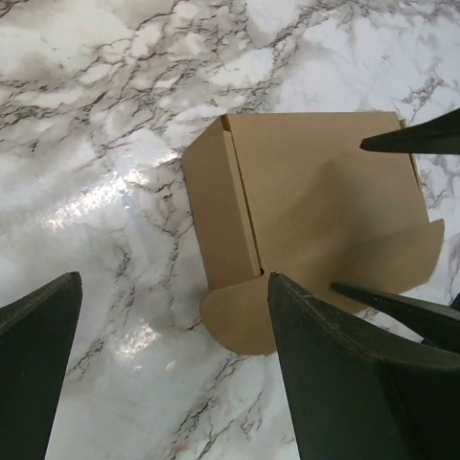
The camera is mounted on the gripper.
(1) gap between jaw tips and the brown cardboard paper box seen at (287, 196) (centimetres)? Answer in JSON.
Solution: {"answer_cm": 10.4}
